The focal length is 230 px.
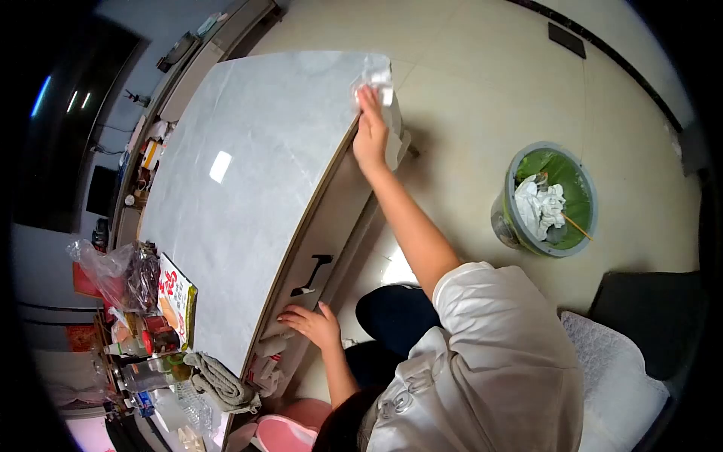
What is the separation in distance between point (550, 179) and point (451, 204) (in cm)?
34.9

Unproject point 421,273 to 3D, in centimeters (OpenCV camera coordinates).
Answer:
(9.0, 5.8, 35.0)

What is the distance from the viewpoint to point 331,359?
0.414 meters

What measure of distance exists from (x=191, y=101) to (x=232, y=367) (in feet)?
2.863

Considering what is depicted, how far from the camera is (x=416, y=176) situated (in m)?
0.789

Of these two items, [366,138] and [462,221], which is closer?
[366,138]

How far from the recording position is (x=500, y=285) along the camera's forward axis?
219mm

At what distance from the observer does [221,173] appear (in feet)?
1.372

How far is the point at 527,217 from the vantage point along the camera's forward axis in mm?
477

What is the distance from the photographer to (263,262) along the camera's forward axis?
354 millimetres

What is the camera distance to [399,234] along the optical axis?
353 mm

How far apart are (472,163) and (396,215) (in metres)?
0.521

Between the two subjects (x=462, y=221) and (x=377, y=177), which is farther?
(x=462, y=221)

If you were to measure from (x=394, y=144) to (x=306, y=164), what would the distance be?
0.751ft

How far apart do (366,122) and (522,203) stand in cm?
41.3

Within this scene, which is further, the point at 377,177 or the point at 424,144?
the point at 424,144

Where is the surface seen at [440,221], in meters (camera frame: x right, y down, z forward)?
(0.261, -0.051, 0.757)

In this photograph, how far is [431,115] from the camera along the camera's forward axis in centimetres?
74.3

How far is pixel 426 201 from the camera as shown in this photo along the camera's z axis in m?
0.782

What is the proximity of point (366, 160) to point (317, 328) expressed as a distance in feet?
1.122

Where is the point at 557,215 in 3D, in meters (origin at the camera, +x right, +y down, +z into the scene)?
(0.492, -0.052, 0.429)
